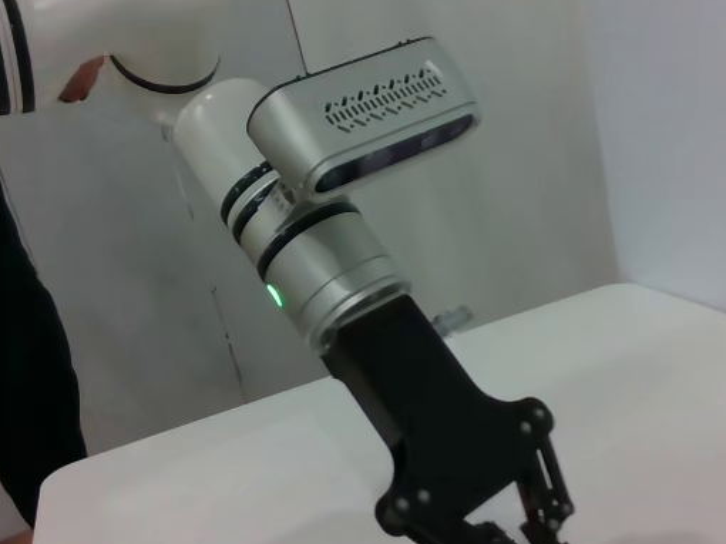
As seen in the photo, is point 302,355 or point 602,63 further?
point 302,355

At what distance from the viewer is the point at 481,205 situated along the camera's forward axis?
1.387m

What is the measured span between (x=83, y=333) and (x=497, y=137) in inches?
46.06

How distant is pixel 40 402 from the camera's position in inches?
54.27

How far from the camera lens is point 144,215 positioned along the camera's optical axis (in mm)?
1988

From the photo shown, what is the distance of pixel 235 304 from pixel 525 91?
1.122 metres

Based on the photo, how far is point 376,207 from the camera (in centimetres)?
187.9

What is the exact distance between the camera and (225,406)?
2.144m

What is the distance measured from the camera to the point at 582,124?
1066 millimetres

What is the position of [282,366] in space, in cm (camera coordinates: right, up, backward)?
(-20.2, -23.9, -216.8)

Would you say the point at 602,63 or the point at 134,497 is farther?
the point at 602,63

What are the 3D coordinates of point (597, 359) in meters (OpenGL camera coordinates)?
(0.191, -0.072, -0.707)

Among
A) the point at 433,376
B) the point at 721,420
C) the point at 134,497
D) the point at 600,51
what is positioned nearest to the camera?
the point at 433,376

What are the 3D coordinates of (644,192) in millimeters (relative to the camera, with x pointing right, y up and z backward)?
(260, 73, -801)

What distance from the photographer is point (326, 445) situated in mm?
661

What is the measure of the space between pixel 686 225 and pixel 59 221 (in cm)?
152.4

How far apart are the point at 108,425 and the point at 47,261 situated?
42.3 centimetres

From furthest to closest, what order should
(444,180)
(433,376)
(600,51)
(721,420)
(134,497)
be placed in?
(444,180) > (600,51) > (134,497) > (721,420) > (433,376)

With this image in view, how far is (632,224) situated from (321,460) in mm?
393

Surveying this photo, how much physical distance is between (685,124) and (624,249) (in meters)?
0.172

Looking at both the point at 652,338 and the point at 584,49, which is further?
the point at 584,49

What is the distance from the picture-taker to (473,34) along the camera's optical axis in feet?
4.101

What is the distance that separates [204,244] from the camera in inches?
80.48
